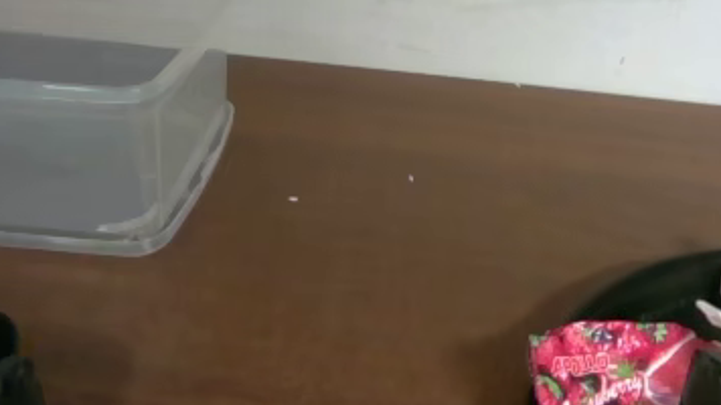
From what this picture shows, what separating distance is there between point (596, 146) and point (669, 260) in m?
0.155

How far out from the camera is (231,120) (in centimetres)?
53.0

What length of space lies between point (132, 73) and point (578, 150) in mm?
380

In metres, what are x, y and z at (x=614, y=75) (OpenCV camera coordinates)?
(0.239, -0.119, 0.606)

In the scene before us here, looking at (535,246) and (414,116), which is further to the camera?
(414,116)

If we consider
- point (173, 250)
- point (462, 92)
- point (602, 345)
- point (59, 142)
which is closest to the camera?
point (602, 345)

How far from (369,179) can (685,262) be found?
21.1 cm

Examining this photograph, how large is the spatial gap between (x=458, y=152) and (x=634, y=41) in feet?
0.717

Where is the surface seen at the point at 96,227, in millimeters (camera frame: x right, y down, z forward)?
(-153, 14, 384)

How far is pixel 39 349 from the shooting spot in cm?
32.8

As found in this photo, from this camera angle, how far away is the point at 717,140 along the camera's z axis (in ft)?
1.798

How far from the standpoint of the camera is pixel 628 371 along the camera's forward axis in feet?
0.995

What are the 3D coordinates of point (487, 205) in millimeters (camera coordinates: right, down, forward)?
(87, 1, 452)

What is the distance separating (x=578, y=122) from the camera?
0.561m

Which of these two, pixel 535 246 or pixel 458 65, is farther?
pixel 458 65

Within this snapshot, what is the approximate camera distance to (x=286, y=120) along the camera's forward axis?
0.540 metres

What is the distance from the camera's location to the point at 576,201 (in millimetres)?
463

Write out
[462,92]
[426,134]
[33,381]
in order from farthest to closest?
[462,92], [426,134], [33,381]

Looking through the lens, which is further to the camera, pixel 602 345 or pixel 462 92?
pixel 462 92

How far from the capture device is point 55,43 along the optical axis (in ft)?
1.950

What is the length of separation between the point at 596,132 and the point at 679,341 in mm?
265

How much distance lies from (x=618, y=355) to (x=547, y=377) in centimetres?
3.9

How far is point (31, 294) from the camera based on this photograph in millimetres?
359
